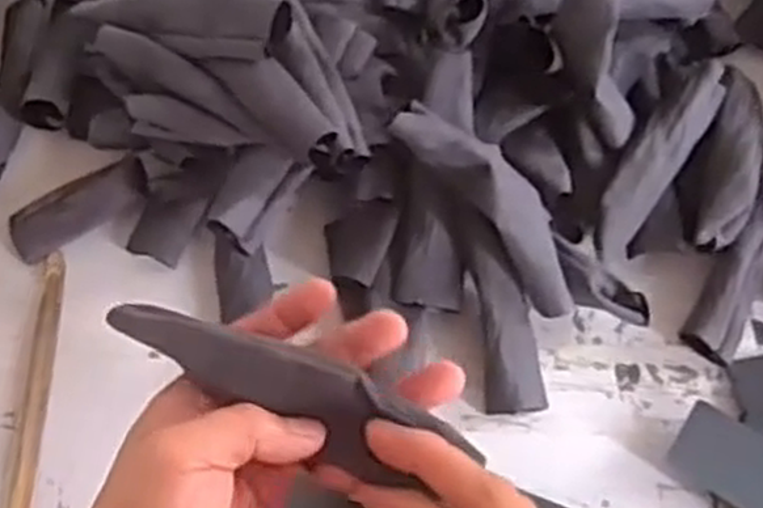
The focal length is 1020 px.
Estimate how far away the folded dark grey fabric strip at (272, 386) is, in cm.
38.8
